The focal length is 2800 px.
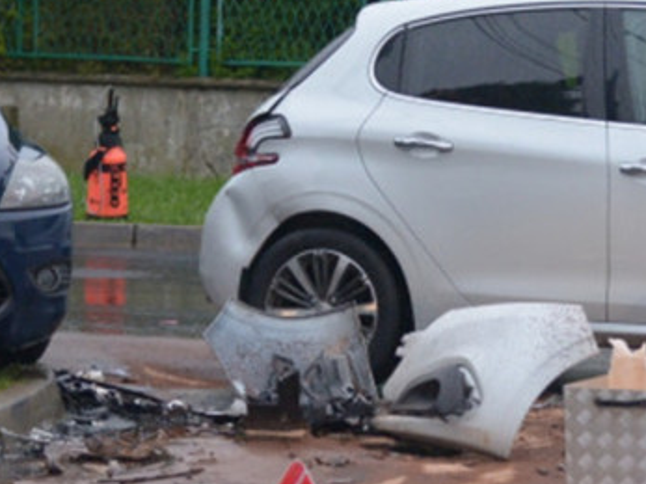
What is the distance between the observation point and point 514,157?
10913 millimetres

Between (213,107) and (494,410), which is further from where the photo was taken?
(213,107)

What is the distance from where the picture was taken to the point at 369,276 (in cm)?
1115

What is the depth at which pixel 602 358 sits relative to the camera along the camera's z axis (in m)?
12.0

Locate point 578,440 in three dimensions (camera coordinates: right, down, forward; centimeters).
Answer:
(79, 61, 865)

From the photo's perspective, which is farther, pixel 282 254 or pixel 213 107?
pixel 213 107

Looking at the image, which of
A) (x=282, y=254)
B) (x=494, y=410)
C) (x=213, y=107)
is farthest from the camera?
(x=213, y=107)

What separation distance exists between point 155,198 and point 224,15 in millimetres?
3644

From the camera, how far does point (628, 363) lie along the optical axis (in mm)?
8681

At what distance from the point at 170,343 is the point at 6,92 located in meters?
11.5

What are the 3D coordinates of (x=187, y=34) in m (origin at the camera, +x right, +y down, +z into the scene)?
(-1.16, -1.77, 23.87)

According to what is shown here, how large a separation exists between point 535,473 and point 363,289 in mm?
2022

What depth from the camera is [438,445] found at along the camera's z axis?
383 inches

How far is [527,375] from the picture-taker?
31.6 feet

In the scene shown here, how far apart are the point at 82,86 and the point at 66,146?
0.53 metres

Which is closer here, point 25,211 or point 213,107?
point 25,211

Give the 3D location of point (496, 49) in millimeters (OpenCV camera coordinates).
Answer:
(695, -773, 11202)

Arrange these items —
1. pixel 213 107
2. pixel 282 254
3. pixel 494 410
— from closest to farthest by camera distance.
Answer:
pixel 494 410 < pixel 282 254 < pixel 213 107

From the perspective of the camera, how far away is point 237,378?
10.3 m

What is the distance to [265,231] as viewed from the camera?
11.3 m

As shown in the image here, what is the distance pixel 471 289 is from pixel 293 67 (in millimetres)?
12625

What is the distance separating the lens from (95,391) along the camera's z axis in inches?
425

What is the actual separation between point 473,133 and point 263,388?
1453 millimetres
